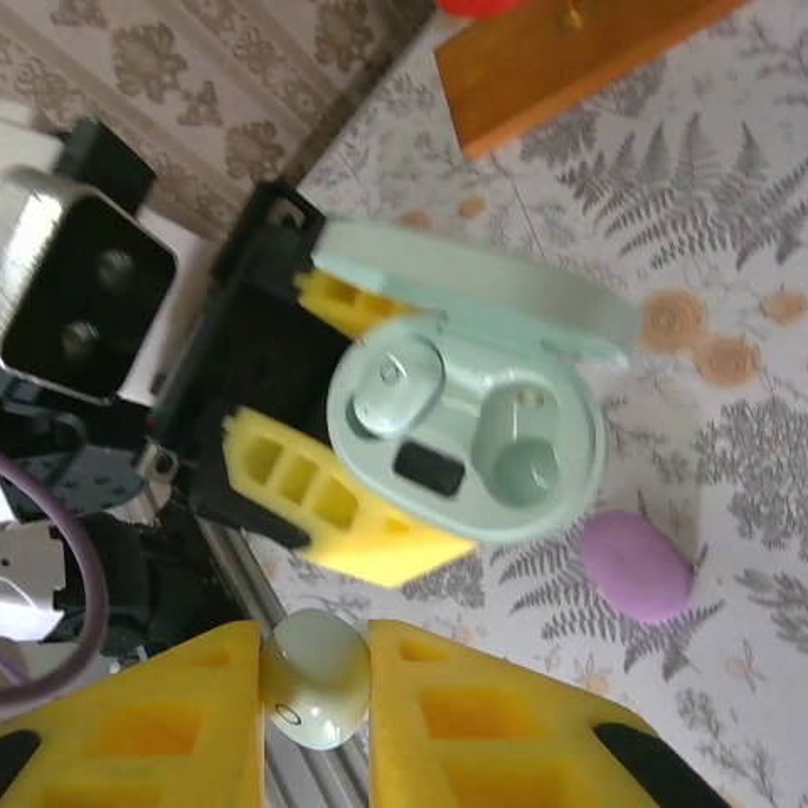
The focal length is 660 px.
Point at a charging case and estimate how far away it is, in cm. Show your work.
Position in the image: (463, 416)
Edge pixels: (343, 357), (604, 427)
Span in the image = √((604 - 343)² + (427 - 357)²) = 270 px
Actual span ≈ 5.5 cm
Distance from the camera = focal length × actual span / span in the image = 660 × 5.5 / 270 = 13.4 cm
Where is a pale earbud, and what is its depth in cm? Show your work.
Position in the image: (313, 657)
Edge pixels: (314, 610), (314, 748)
Span in the image = 748 - 610 = 138 px
Actual span ≈ 1.8 cm
Distance from the camera = focal length × actual span / span in the image = 660 × 1.8 / 138 = 8.6 cm
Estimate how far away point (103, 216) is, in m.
0.138
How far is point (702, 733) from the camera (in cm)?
31.5
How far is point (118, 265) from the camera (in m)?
0.146
